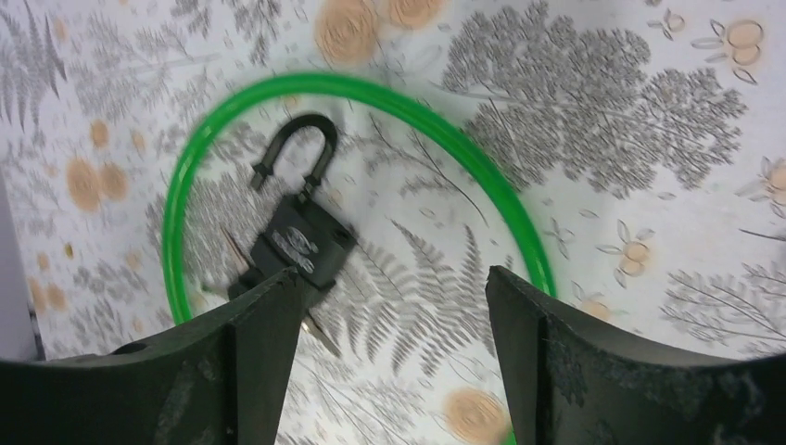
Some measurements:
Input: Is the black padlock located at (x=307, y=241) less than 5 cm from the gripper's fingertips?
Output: Nope
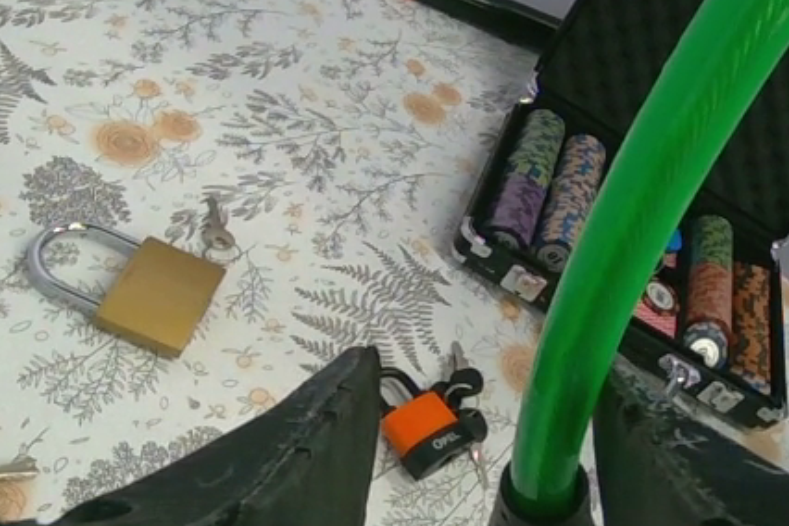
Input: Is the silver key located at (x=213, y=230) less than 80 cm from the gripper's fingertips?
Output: Yep
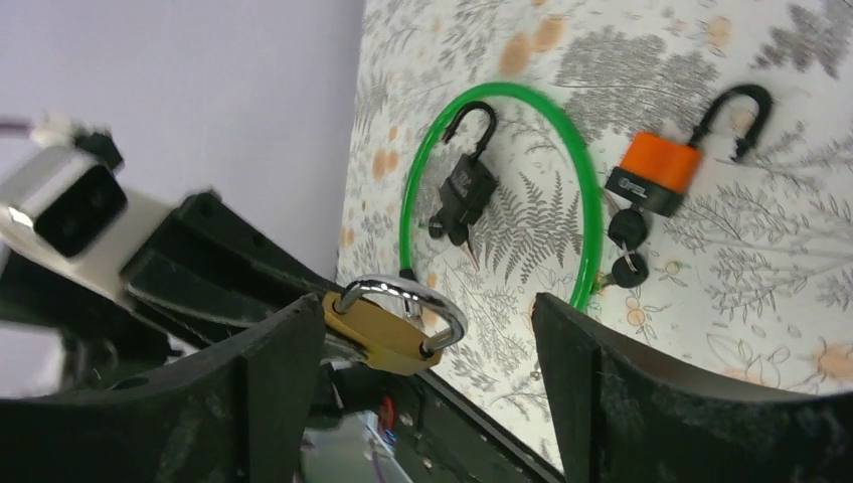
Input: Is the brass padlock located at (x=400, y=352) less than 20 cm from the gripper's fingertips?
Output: Yep
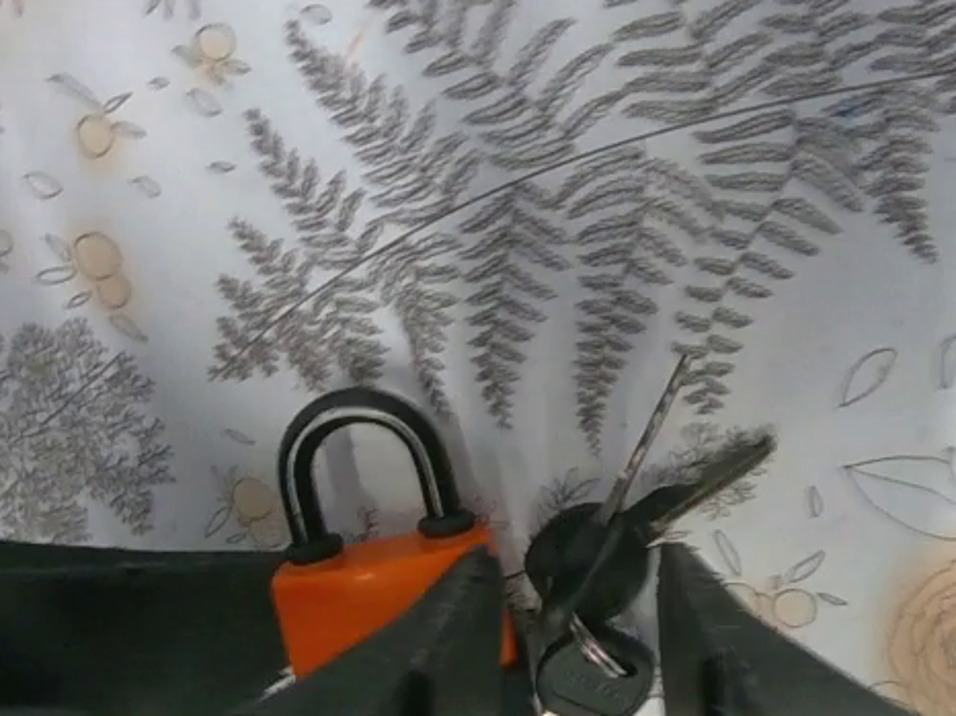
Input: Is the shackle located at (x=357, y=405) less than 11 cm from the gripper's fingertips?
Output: Yep
